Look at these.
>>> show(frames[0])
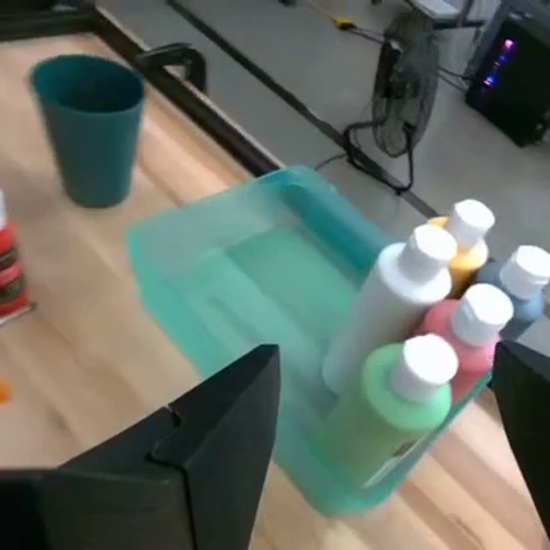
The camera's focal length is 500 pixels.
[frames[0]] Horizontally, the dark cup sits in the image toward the left.
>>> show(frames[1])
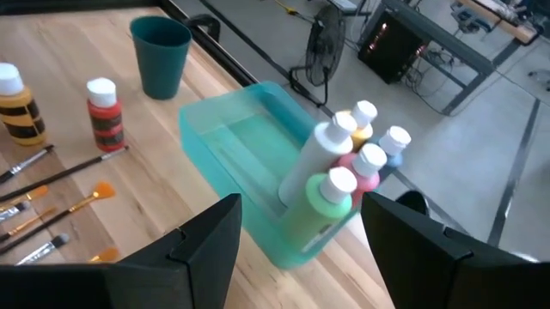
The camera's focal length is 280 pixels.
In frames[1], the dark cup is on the left.
